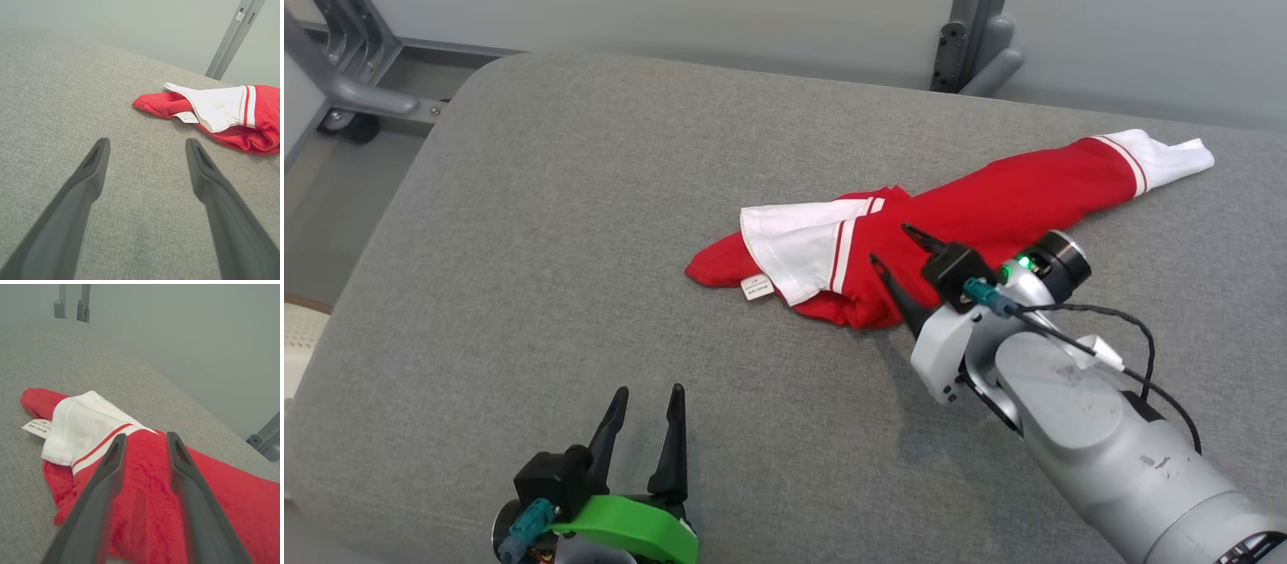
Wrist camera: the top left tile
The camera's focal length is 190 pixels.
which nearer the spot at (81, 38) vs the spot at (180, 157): the spot at (180, 157)
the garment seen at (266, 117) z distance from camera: 227 mm
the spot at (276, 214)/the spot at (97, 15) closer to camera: the spot at (276, 214)
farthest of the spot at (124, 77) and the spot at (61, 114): the spot at (124, 77)
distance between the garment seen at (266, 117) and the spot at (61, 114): 244 mm
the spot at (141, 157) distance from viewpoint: 200 mm
